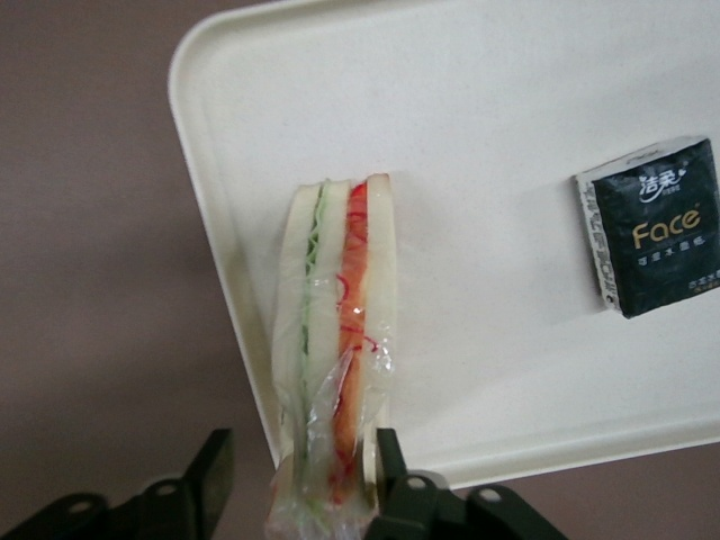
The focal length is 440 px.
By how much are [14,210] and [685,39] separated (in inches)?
13.63

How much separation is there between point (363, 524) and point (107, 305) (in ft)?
0.61

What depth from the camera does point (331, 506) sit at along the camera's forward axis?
0.446 feet

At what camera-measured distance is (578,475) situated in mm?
273

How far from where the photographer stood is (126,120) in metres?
0.21

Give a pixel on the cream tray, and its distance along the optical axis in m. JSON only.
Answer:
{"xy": [485, 169], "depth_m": 0.223}

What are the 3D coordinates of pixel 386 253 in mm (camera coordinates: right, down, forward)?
(10, -9, 178)

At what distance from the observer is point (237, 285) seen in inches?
9.20

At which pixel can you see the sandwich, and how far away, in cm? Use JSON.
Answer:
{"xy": [338, 305], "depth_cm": 16.1}

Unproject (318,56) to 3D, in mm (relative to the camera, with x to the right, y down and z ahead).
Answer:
(-21, -105, 208)

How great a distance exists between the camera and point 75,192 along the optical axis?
22.3 cm

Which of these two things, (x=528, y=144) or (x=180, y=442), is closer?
(x=528, y=144)

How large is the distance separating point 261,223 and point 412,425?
14.5cm

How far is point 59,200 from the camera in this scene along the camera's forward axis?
0.22 meters

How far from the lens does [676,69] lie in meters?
0.21

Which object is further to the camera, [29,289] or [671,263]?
[29,289]

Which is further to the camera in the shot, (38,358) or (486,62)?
(38,358)

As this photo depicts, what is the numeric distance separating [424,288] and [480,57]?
0.12m

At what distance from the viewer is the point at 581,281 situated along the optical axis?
0.24 metres
